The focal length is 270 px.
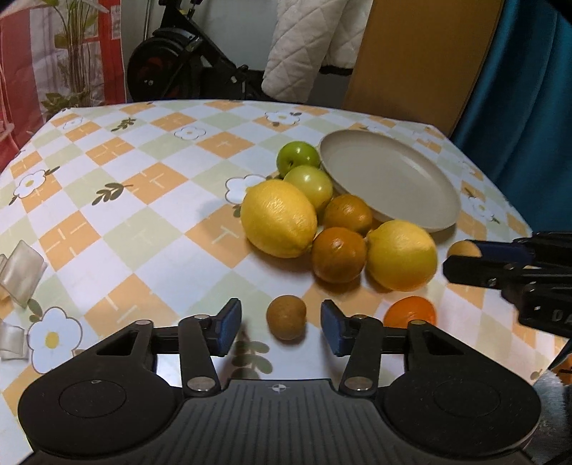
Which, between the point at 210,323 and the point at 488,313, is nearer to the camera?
the point at 210,323

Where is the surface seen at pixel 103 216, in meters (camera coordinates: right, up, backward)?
(-0.170, 0.025, -0.217)

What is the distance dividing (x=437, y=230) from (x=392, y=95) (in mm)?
519

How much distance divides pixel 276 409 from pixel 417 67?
2.418ft

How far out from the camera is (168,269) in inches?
7.74

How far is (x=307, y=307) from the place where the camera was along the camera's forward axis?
0.643 feet

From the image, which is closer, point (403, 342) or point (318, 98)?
point (403, 342)

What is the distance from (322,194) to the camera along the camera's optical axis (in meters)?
0.23

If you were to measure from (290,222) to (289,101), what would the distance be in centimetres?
74.4

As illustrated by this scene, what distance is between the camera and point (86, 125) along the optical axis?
0.33m

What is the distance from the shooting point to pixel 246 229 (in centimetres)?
20.0

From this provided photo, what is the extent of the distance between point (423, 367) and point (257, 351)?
12.7cm

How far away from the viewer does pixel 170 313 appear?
17.4 centimetres

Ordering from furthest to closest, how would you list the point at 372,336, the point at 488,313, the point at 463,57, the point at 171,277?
1. the point at 463,57
2. the point at 488,313
3. the point at 171,277
4. the point at 372,336

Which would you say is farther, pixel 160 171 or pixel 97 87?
pixel 97 87

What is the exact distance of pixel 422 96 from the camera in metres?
0.55

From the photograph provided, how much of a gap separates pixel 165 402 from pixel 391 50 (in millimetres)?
740

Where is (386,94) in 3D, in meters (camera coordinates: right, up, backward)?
(0.279, 0.386, -0.584)

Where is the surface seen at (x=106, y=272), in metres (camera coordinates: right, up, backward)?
(-0.140, -0.024, -0.183)

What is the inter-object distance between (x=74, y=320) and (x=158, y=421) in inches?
6.56

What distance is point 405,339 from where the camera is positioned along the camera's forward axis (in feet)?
0.30

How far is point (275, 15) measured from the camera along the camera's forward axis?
932mm

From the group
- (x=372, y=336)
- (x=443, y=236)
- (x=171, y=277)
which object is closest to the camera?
(x=372, y=336)
